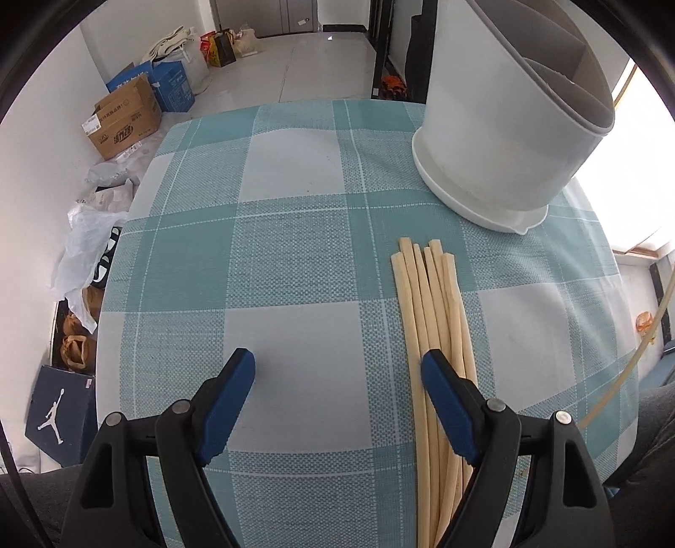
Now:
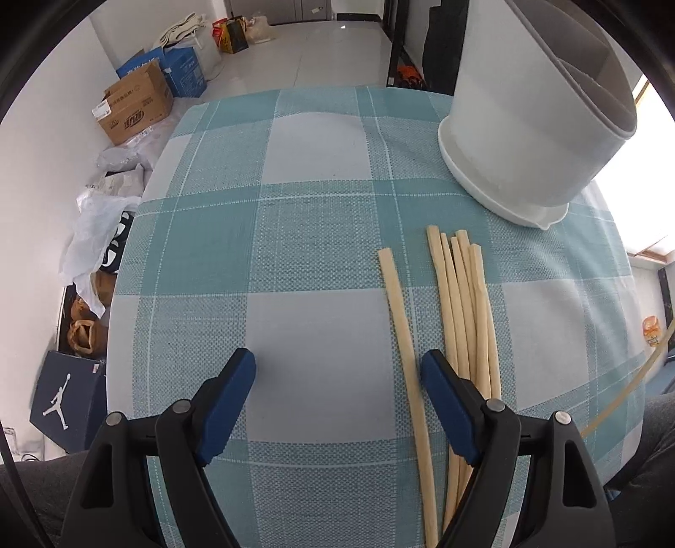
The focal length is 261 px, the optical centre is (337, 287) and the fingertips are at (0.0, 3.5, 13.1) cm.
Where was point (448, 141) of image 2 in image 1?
[421, 150]
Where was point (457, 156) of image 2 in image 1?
[429, 165]
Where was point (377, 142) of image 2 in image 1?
[351, 155]
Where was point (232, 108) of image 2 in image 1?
[213, 125]
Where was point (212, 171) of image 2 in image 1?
[192, 189]
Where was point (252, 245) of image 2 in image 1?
[229, 262]
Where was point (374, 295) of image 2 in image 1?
[346, 308]
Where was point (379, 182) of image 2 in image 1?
[352, 196]
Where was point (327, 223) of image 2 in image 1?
[300, 238]
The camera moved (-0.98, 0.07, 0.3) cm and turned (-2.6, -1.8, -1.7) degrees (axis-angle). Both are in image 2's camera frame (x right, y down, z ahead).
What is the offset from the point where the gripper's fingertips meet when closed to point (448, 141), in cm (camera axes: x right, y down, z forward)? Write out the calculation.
In image 1: (421, 150)
Lens distortion: too large to triangulate
Depth ≈ 14.0 cm
Right of the camera ≈ 7.3 cm
Down from the camera ≈ -9.6 cm
Offset = (right, down, depth) − fingertips = (7.3, -9.6, 14.0) − (0.0, 3.5, 13.1) = (7.3, -13.1, 0.9) cm
Would closing now pinch that exact spot? no
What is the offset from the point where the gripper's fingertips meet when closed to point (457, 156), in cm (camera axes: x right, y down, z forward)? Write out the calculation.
In image 1: (429, 165)
Lens distortion: too large to triangulate
Depth ≈ 13.6 cm
Right of the camera ≈ 7.6 cm
Down from the camera ≈ -8.3 cm
Offset = (right, down, depth) − fingertips = (7.6, -8.3, 13.6) − (0.0, 3.5, 13.1) = (7.6, -11.8, 0.5) cm
Would closing now pinch that exact spot? no
